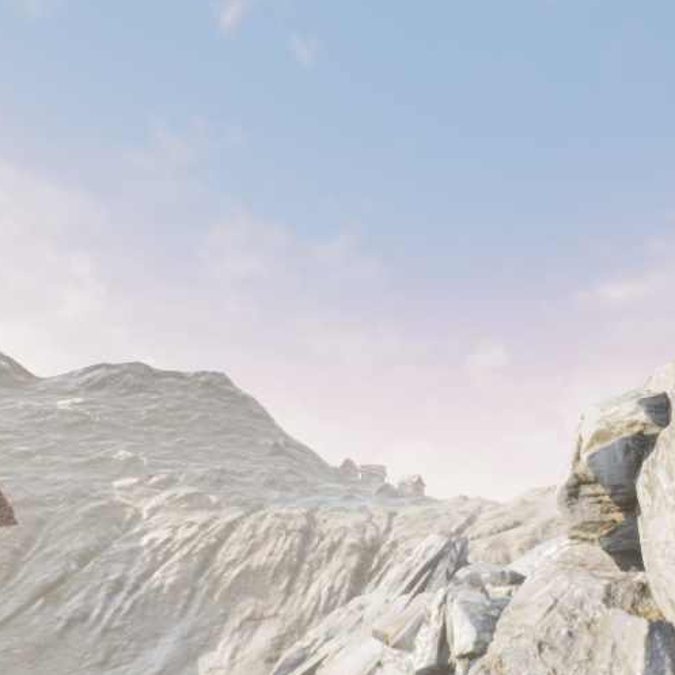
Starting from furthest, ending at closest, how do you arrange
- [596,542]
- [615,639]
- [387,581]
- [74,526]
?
1. [74,526]
2. [387,581]
3. [596,542]
4. [615,639]

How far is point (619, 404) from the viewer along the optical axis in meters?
22.5

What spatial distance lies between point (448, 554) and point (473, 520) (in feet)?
90.7

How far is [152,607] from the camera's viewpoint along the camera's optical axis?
35.8 meters

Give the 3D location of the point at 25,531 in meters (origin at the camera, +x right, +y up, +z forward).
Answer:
(-31.01, -19.63, 43.94)

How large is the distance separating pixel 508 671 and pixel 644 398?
14.8 metres

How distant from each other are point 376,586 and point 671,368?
30.3 m

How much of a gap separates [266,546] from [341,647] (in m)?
18.6

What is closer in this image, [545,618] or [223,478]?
[545,618]

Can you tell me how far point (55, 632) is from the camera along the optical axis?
105 feet

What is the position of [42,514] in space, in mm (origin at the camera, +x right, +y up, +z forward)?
(-32287, -19720, 48528)

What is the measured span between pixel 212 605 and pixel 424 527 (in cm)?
2576

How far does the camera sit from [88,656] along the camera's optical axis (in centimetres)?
3043

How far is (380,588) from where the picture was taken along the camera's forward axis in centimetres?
3346

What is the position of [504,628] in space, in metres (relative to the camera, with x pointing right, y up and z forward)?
(8.70, -15.17, 21.11)

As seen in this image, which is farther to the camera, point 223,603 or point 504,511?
point 504,511

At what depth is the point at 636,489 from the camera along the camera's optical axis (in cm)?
1987

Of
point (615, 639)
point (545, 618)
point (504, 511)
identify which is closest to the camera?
point (615, 639)

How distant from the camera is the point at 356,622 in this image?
1233 inches

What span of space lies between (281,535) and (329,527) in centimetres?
594

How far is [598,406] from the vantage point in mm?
24683

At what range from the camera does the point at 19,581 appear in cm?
3683

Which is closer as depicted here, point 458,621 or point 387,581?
point 458,621
